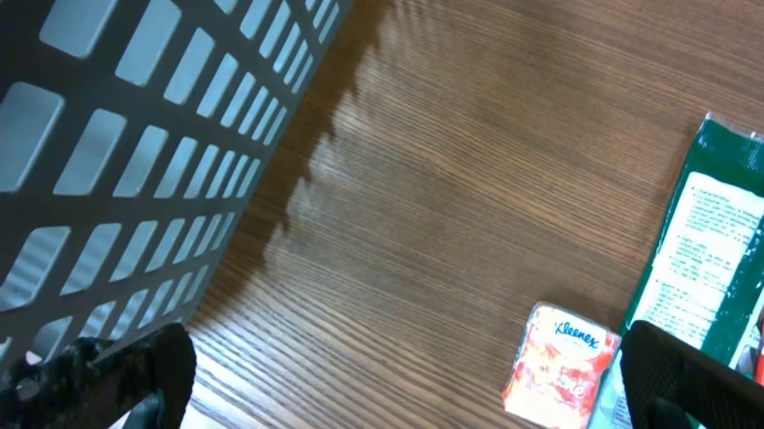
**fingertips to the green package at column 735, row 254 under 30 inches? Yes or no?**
Yes

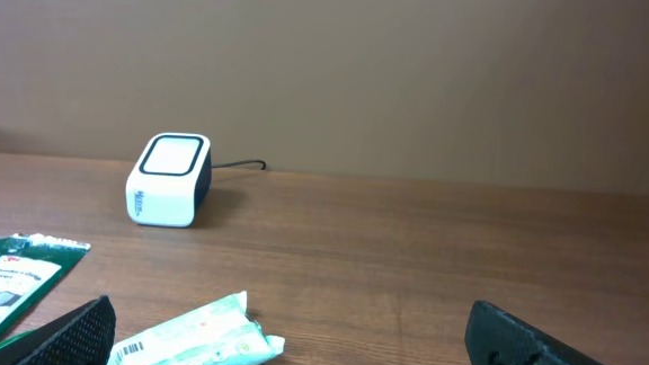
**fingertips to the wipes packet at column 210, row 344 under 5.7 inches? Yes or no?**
No

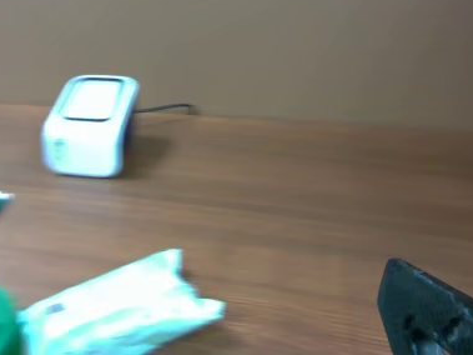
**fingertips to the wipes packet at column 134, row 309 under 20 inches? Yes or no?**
Yes

